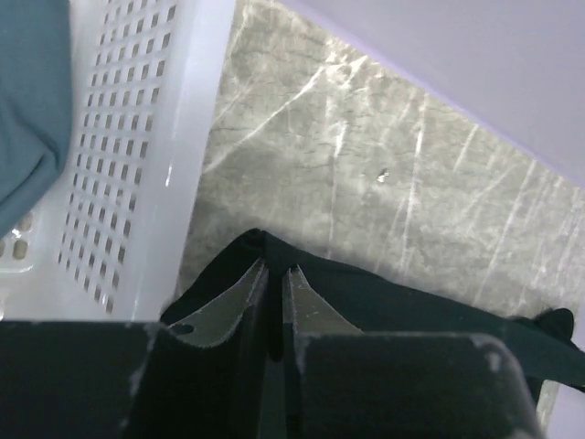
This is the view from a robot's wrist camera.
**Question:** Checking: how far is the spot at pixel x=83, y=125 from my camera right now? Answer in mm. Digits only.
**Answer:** 181

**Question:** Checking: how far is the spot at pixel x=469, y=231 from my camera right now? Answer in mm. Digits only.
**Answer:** 422

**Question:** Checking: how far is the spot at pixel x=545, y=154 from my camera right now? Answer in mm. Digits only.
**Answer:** 466

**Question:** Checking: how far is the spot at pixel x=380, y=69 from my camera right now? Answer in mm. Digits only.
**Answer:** 309

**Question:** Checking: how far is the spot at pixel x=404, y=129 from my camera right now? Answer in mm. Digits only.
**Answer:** 336

